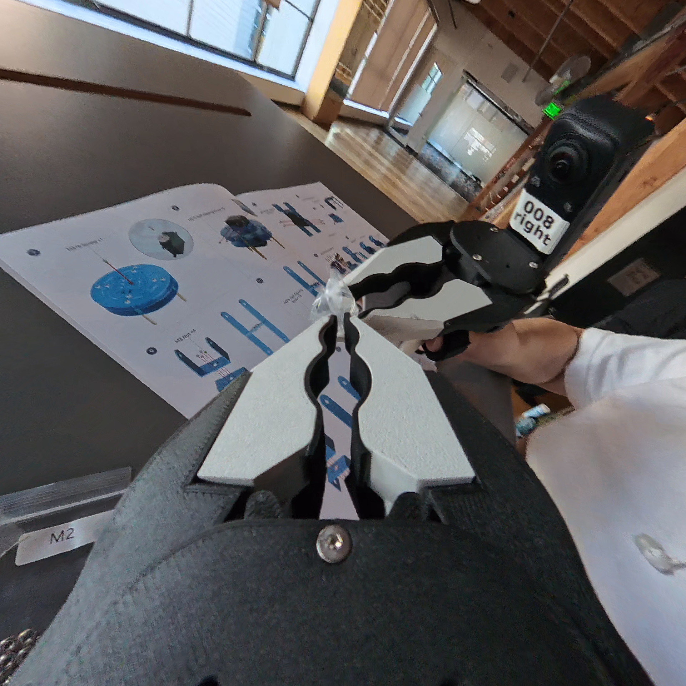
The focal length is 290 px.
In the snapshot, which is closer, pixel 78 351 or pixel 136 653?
pixel 136 653

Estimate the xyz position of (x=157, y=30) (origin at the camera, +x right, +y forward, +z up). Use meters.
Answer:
(-1.967, 3.045, 3.301)

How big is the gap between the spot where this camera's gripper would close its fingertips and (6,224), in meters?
0.211

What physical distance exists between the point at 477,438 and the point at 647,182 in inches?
104.05

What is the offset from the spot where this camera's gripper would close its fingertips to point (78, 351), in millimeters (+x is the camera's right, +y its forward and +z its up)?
(-140, 1, -19)

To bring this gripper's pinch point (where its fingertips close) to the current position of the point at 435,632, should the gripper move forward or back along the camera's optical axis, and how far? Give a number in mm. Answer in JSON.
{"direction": "back", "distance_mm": 112}

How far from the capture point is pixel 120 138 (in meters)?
0.279

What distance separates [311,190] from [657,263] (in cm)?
530.3

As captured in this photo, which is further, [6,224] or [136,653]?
[6,224]

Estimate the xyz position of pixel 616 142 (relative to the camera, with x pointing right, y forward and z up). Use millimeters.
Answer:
(129, 136, 94)

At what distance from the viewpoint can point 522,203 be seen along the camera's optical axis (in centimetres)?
19.8

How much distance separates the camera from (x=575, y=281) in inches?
165.14

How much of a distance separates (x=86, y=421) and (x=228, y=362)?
0.247ft

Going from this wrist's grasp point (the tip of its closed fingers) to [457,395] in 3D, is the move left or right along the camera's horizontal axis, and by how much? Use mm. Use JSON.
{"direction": "right", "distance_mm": 35}

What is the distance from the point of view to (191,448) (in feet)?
0.233

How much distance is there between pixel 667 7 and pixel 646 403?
5876mm

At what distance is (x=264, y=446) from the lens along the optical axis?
7.2 centimetres

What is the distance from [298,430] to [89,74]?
1.600ft

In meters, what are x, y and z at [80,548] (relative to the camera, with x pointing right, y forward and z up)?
(-0.103, 0.113, -0.081)

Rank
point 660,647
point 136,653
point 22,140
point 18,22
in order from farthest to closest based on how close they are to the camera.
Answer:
point 18,22
point 22,140
point 660,647
point 136,653

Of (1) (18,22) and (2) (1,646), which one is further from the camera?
(1) (18,22)

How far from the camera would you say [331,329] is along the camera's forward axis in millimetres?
123

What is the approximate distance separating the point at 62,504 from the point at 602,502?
355mm

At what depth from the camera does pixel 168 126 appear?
0.340 metres

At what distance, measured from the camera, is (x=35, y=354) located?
0.142 m

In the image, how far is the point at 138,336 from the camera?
17.3 cm

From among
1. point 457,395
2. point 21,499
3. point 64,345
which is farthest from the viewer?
point 64,345
